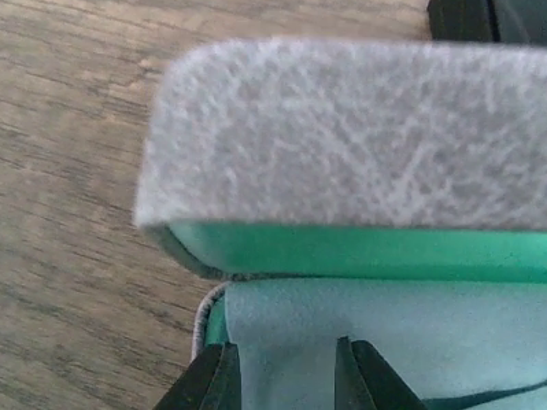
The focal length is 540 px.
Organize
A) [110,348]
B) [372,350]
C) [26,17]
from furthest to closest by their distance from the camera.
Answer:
[26,17] → [110,348] → [372,350]

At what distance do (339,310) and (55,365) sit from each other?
62mm

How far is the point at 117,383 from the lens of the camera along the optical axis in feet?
0.380

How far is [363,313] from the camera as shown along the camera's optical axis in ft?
0.343

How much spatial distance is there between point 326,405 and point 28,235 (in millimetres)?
76

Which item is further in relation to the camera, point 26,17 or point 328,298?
point 26,17

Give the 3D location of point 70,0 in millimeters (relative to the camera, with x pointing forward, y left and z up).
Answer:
(141, 54, 54)

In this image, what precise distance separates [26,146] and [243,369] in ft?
0.245

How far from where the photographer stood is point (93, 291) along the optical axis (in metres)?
0.121

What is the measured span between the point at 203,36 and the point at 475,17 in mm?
68

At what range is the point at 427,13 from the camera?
0.473 feet

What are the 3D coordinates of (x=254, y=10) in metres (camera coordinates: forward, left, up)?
(0.142, 0.005, 0.052)

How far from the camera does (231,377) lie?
8.7 cm

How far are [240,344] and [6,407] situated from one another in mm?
53

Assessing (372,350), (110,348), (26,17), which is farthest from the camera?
(26,17)

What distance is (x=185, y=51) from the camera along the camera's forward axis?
13.8 centimetres

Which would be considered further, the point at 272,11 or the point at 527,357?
the point at 272,11

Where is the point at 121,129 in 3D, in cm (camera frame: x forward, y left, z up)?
(13.1, 3.7, 1.8)

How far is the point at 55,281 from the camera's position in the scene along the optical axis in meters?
0.121

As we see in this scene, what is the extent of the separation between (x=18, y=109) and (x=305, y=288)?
0.277 feet

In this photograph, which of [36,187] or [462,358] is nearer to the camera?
[462,358]

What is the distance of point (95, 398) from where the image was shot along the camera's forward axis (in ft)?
0.377

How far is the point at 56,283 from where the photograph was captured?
0.121 meters
